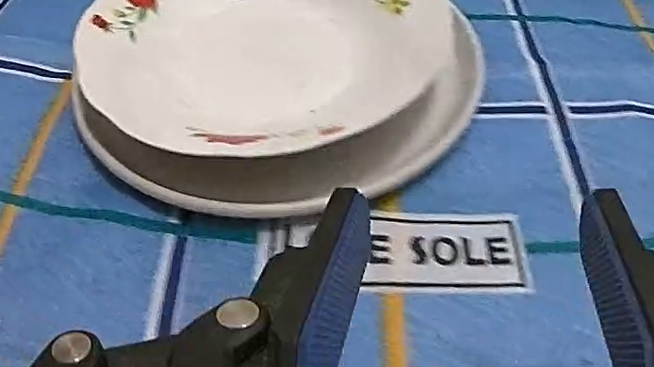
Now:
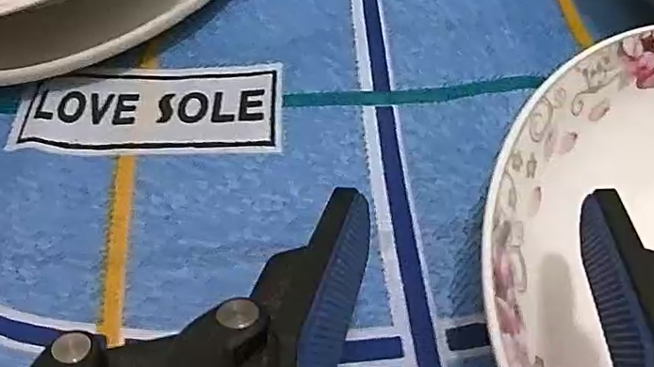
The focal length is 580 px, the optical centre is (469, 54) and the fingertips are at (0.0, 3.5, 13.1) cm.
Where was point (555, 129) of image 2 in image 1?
out of view
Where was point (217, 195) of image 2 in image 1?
[484, 329]
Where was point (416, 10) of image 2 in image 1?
[612, 169]
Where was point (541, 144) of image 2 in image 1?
out of view
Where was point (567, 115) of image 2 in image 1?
out of view
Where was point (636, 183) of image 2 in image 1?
out of view
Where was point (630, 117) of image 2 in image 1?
out of view
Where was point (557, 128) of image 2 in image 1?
out of view
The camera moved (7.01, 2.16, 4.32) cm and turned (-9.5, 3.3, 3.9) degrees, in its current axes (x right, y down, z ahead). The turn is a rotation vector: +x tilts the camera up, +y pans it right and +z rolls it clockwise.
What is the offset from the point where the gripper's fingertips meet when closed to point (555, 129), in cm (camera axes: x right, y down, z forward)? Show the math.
Match in image 1: out of view, so can't triangulate
Depth: about 15.5 cm
Right of the camera = (x - centre x) * depth / focal length = (555 - 469) * 15.5 / 580 = 2.3 cm
Down from the camera = (y - centre y) * depth / focal length = (129 - 54) * 15.5 / 580 = 2.0 cm
From the fingertips = (right, down, depth) - fingertips = (2.3, 2.0, 15.5) - (0.0, 3.5, 13.1) = (2.3, -1.5, 2.4) cm
Between the fingers? no
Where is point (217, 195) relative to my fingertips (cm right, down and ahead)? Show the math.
Match in image 1: (484, 329)
Lens distortion: too large to triangulate
Depth: about 14.8 cm
Right of the camera: about -7.1 cm
Down from the camera: about 3.9 cm
From the fingertips = (right, down, depth) - fingertips = (-7.1, 3.9, 14.8) - (0.0, 3.5, 13.1) = (-7.1, 0.4, 1.7) cm
Between the fingers? no
